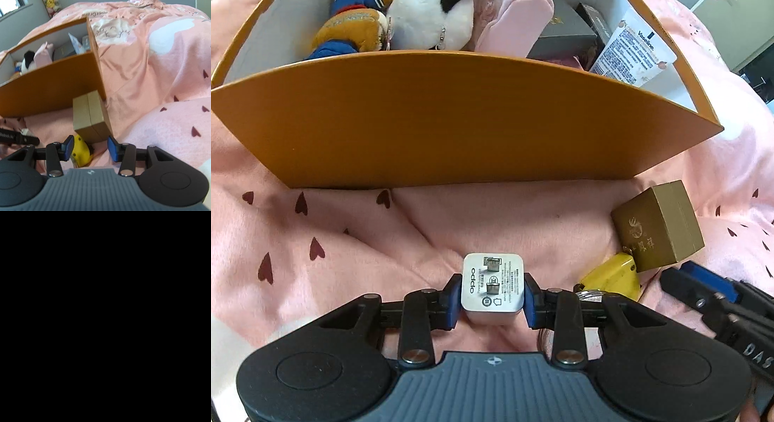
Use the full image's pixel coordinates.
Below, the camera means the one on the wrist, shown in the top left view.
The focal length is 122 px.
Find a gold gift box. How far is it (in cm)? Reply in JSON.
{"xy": [91, 115], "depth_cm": 16.4}
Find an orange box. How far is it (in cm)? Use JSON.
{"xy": [41, 91], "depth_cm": 21.2}
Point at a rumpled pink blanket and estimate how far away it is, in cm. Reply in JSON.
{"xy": [158, 81], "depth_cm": 21.6}
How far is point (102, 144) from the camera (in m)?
0.196
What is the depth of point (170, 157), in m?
0.065
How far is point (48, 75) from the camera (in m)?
0.182
